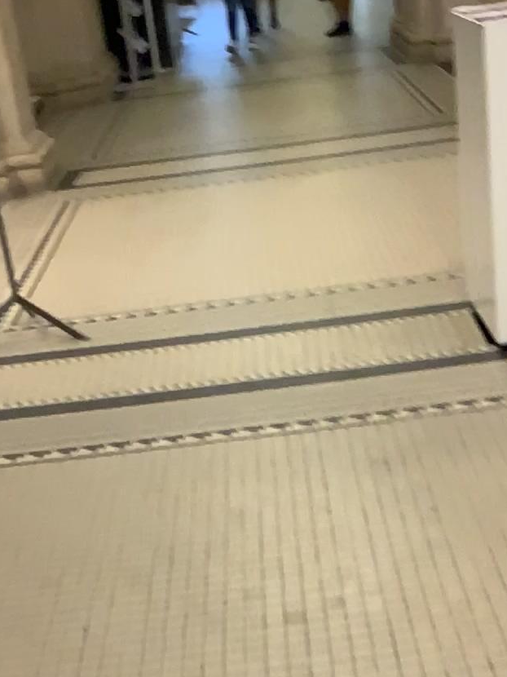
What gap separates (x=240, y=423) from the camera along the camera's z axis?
3944 mm

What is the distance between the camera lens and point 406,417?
383cm

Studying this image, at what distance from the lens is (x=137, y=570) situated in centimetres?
308

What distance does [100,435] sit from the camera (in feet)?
13.0

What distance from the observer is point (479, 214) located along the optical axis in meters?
4.23

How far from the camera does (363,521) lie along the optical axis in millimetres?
3194
